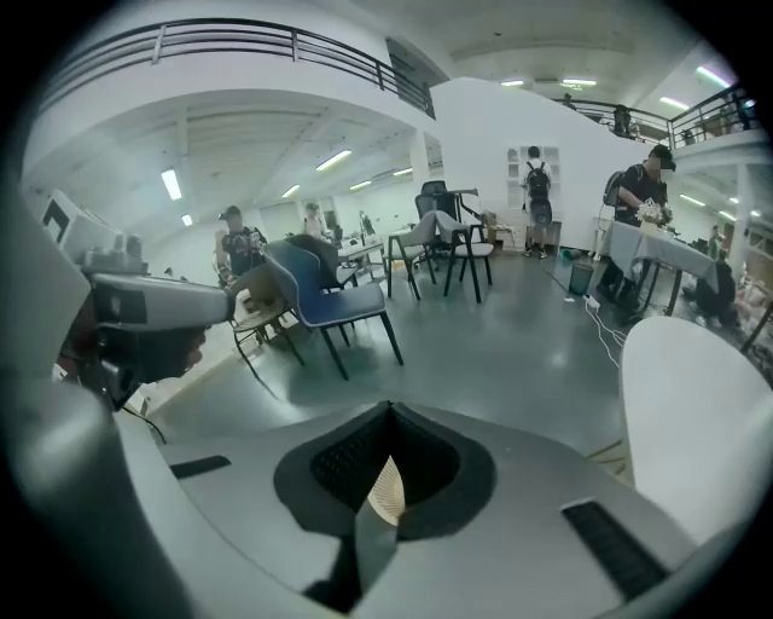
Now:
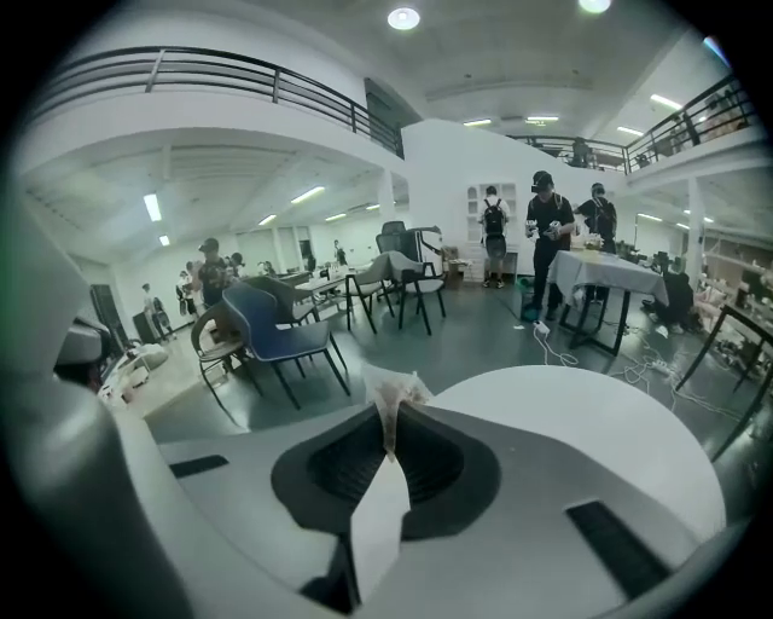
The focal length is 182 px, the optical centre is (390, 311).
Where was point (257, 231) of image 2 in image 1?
[280, 204]
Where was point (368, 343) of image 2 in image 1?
[414, 311]
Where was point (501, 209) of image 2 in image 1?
[546, 173]
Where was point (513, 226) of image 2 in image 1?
[556, 194]
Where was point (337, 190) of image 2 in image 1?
[364, 154]
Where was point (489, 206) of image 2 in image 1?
[533, 168]
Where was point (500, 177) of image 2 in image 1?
[541, 140]
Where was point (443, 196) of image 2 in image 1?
[480, 158]
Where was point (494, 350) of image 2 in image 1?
[548, 320]
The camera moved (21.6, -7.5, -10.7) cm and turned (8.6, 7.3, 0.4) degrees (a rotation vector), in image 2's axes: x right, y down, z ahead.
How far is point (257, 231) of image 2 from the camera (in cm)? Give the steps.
In image 1: (280, 204)
Lens distortion: too large to triangulate
Estimated depth: about 456.7 cm
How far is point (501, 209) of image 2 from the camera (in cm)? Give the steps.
In image 1: (546, 173)
Lens distortion: too large to triangulate
Estimated depth: about 240.9 cm
